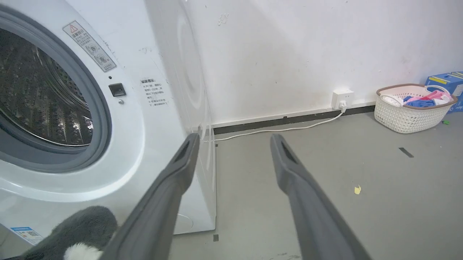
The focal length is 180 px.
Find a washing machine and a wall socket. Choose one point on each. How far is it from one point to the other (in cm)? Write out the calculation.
Washing machine: pixel (105, 103), depth ≈ 31.6 cm
Wall socket: pixel (341, 94), depth ≈ 87.2 cm
Offset in the image plane ≈ 79.2 cm
Depth offset = 87.2 - 31.6 = 55.6 cm
Straight-line distance = sqrt(offset in the image plane^2 + depth offset^2) = sqrt(79.2^2 + 55.6^2) = 96.8 cm
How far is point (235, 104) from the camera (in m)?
0.903
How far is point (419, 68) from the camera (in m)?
0.856
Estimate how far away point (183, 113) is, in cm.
33.5
